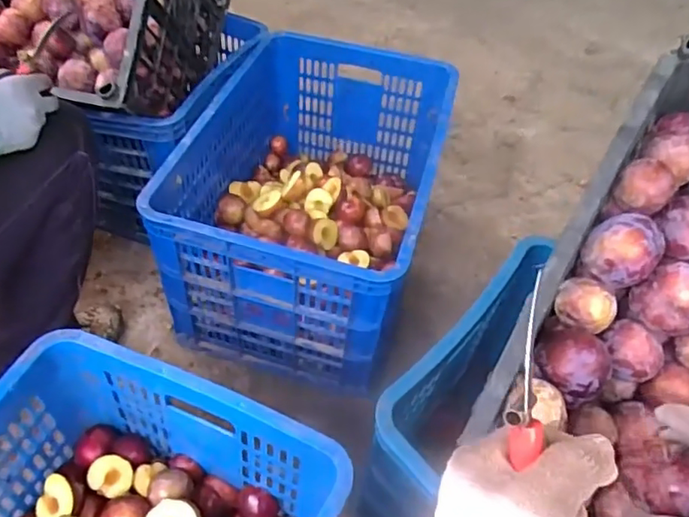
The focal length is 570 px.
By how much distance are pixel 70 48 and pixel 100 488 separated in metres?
0.655

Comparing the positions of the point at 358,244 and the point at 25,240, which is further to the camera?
the point at 358,244

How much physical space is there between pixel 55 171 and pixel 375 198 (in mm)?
557

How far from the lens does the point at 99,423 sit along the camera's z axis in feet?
2.335

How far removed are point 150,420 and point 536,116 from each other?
1293 millimetres

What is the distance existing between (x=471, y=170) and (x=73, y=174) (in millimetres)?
842

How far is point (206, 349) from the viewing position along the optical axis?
3.085ft

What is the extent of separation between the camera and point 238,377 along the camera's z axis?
36.89 inches

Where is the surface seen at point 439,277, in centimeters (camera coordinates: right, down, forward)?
(17.6, 3.5, 105.8)

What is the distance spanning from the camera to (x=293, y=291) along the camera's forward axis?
77.9 centimetres

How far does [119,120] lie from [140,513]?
568 millimetres

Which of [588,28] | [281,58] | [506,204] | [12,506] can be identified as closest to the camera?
[12,506]

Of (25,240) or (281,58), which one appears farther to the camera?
(281,58)

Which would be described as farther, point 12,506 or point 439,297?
point 439,297

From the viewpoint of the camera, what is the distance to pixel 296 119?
1.238 meters

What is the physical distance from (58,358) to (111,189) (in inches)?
18.99

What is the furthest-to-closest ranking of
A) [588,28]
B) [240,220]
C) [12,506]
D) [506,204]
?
[588,28]
[506,204]
[240,220]
[12,506]

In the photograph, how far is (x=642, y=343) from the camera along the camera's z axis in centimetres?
52.4

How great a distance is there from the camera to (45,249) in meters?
0.727

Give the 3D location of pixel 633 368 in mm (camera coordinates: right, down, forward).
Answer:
(263, 100, 527)

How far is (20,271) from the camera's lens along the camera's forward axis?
73.3 centimetres

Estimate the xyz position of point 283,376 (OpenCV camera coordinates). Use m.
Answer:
(-0.098, 0.190, 0.918)

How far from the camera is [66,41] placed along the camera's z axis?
0.877m
